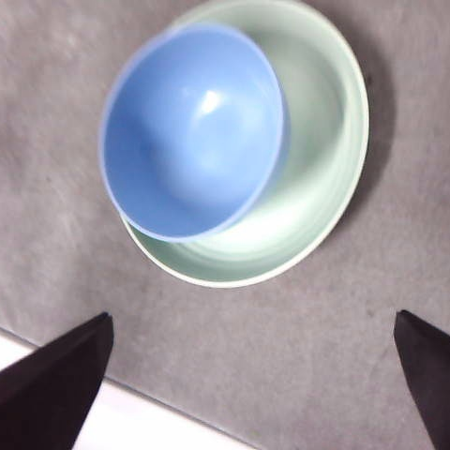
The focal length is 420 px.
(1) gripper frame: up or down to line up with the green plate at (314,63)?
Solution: Up.
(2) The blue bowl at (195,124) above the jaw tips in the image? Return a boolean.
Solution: True.
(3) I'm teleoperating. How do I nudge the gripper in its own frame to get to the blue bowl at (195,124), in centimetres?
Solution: 4.5 centimetres left, 2.6 centimetres up and 22.5 centimetres forward.
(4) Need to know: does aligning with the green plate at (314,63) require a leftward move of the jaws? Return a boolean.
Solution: False
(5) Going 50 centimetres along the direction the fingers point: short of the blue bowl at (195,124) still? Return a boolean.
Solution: False
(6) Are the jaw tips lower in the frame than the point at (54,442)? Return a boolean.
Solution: False.
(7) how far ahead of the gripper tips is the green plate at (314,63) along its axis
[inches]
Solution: 8.0 inches.
